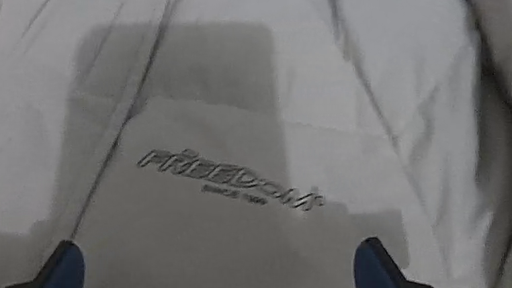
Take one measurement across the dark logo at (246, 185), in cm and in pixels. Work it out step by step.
True size ~ 7.3 cm
Edge pixels: (146, 154), (315, 207)
Size in the image = sqrt((315 - 146)**2 + (207 - 154)**2) = 177 px
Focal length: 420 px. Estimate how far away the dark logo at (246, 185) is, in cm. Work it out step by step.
Distance from the camera = focal length * true size / size in the image = 420 * 7.3 / 177 = 17.3 cm
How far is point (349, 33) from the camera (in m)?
0.220
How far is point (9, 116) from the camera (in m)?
0.170
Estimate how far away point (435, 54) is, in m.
0.207
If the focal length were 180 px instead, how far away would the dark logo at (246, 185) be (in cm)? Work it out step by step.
Distance from the camera = focal length * true size / size in the image = 180 * 7.3 / 177 = 7.4 cm
